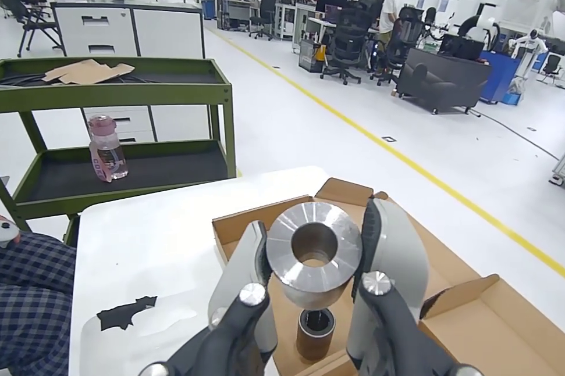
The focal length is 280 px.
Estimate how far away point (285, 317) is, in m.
0.45
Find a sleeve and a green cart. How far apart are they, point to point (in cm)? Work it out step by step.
Sleeve: at (314, 334), depth ≈ 36.5 cm
Green cart: at (163, 169), depth ≈ 104.7 cm
Offset in the image plane ≈ 68.7 cm
Depth offset = 104.7 - 36.5 = 68.2 cm
Straight-line distance = sqrt(offset in the image plane^2 + depth offset^2) = sqrt(68.7^2 + 68.2^2) = 96.8 cm
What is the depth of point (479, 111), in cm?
364.4
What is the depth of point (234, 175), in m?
1.01
